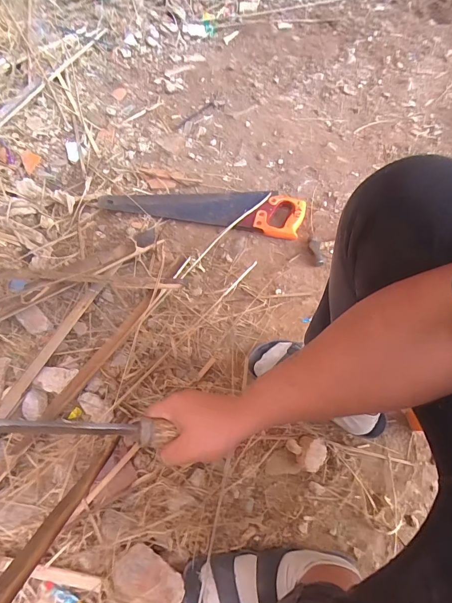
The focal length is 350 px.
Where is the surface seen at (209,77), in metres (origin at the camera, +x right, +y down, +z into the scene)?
(-0.061, -0.830, 1.271)

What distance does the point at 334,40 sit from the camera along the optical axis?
53.83 inches

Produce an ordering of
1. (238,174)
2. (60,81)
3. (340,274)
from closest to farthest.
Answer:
(340,274), (238,174), (60,81)

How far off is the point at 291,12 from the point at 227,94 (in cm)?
66.9

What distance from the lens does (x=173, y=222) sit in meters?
0.888

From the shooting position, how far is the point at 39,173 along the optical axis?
0.998 meters

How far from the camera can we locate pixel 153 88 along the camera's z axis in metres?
1.238

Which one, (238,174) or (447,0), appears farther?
(447,0)

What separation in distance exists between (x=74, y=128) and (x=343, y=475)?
1.217m

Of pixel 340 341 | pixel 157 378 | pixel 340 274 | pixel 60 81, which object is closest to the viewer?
pixel 340 341

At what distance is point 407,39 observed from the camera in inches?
54.38

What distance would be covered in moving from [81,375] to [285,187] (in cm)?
68.5

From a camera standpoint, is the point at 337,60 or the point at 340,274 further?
the point at 337,60

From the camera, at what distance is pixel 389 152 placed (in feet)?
3.300

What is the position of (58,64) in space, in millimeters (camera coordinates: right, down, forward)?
(-628, -890, 1293)

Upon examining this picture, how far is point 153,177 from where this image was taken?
0.962 m

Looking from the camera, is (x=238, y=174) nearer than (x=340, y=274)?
No

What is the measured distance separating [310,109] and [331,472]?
1066 millimetres

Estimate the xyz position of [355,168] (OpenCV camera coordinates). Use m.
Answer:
(0.363, -0.374, 0.969)

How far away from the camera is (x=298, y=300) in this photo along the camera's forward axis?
0.779m

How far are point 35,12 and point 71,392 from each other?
66.55 inches

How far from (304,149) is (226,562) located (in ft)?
3.283

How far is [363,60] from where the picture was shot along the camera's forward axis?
1.278 m
